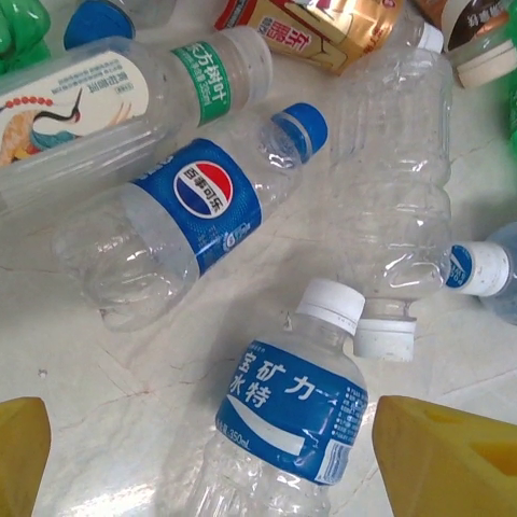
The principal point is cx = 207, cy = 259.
Question: Hey, could you tell me where the blue label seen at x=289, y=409 sits relative to the gripper camera? Give me x, y, z in millimetres, with the axes defined as x right, y down, z forward.
Answer: (35, 63, 178)

Question: Give three numbers, x, y, z, in millimetres: the position of the Pepsi bottle relative to the camera, with axes x right, y down, z forward.
Answer: (-28, -7, 177)

